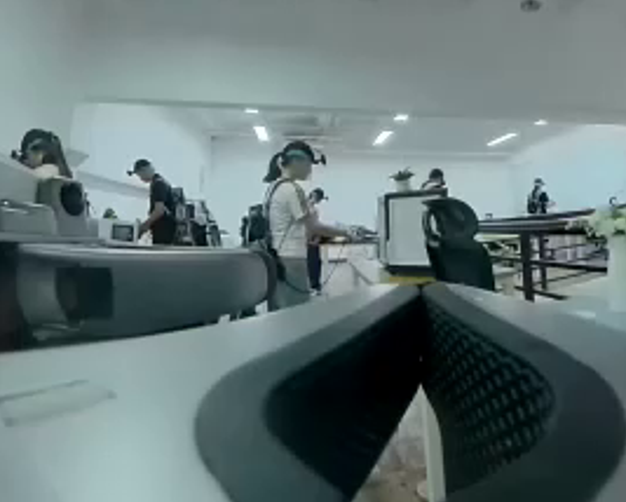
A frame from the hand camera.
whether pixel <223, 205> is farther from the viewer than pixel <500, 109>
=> yes
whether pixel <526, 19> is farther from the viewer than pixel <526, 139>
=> no
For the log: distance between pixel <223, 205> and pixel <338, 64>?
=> roughly 3.38 meters
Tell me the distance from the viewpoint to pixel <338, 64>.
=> roughly 3.34 meters
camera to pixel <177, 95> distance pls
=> roughly 3.41 meters
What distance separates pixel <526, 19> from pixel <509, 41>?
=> roughly 0.42 meters
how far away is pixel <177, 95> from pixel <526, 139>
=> roughly 4.62 meters
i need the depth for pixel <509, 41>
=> roughly 3.21 meters
